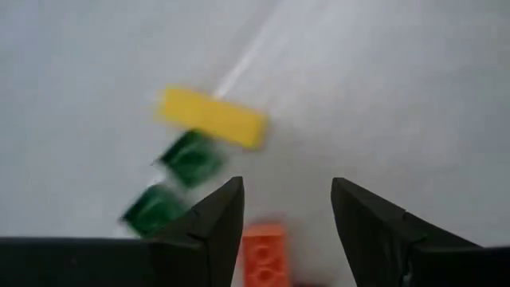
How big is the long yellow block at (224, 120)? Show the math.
Physical size ~ 7.6 cm
Opposite edges: (163, 100), (264, 133)
Size in the image = sqrt((264 - 163)**2 + (133 - 100)**2) = 106 px
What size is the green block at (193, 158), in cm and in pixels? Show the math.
Physical size ~ 3.9 cm
Opposite edges: (176, 176), (212, 140)
Size in the image = sqrt((212 - 176)**2 + (176 - 140)**2) = 51 px
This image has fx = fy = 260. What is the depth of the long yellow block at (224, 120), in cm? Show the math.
Distance from the camera = focal length * physical size / size in the image = 260 * 7.6 / 106 = 18.6 cm
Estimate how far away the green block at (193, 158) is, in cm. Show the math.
Distance from the camera = focal length * physical size / size in the image = 260 * 3.9 / 51 = 19.9 cm
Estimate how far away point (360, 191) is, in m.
0.088
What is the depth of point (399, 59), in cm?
19.3
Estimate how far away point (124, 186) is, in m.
0.206
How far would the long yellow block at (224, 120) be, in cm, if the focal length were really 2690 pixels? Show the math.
Distance from the camera = focal length * physical size / size in the image = 2690 * 7.6 / 106 = 192.9 cm
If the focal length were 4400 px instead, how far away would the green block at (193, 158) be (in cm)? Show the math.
Distance from the camera = focal length * physical size / size in the image = 4400 * 3.9 / 51 = 336.5 cm
